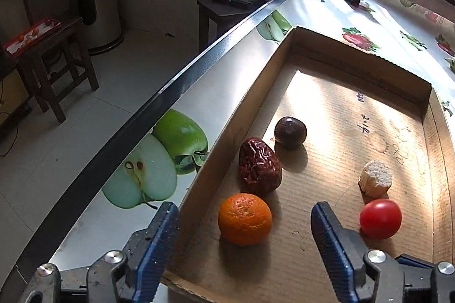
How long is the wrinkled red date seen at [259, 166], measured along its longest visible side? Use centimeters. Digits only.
4.1
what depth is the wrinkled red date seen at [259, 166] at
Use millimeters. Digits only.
166
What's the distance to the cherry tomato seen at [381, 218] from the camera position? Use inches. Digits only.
5.9
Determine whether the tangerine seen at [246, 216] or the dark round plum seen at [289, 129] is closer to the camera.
tangerine
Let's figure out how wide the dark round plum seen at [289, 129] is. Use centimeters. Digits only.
2.7
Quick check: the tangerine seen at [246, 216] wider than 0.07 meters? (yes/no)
No
